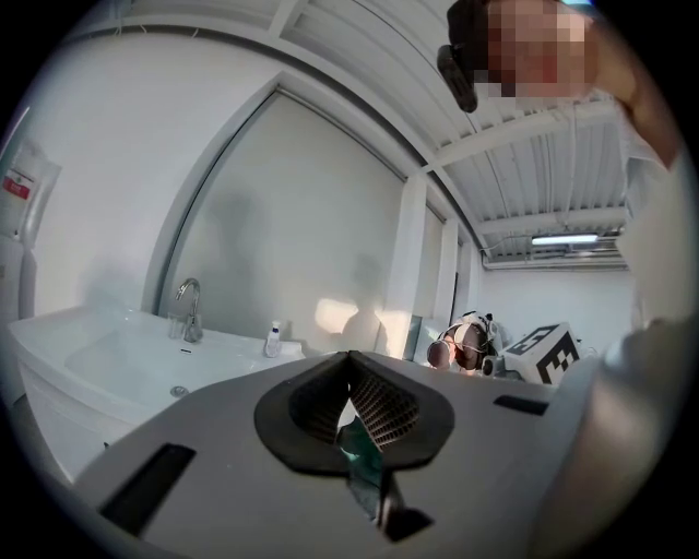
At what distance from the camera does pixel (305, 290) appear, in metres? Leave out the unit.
0.950
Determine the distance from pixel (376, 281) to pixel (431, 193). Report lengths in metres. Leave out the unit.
1.292
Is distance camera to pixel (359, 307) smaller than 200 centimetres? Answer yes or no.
yes
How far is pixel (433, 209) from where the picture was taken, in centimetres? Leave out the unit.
185.2
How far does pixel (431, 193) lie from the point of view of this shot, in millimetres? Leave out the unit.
1650
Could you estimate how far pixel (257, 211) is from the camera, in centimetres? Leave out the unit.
78.2
